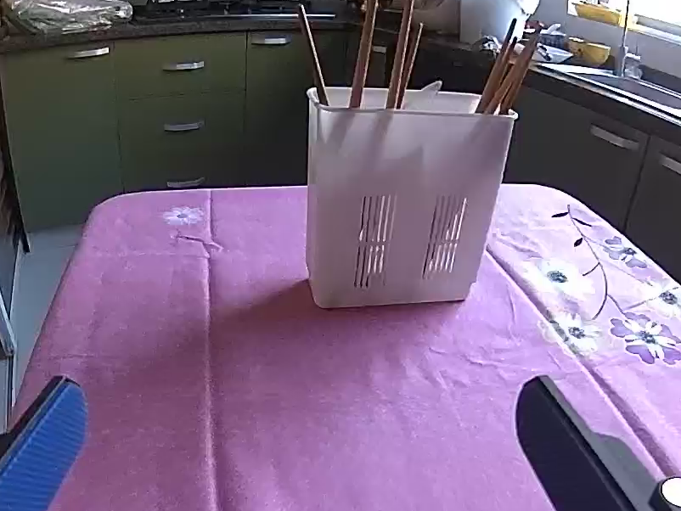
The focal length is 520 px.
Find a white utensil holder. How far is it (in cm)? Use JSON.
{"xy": [402, 193], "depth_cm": 35.4}
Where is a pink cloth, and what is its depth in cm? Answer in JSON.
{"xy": [261, 426], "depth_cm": 29.4}
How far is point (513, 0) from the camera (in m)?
1.326
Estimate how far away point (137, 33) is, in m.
1.603
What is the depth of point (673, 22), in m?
1.261
